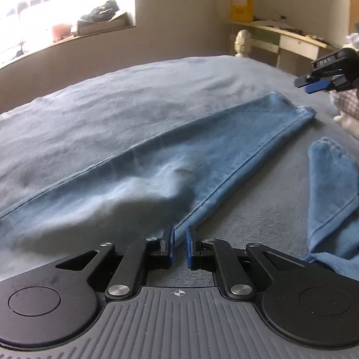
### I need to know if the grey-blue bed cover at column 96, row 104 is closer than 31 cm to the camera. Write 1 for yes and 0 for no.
0

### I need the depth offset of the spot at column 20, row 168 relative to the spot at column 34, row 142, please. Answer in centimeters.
-5 cm

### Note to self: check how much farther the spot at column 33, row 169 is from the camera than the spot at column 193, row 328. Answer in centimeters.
23 cm

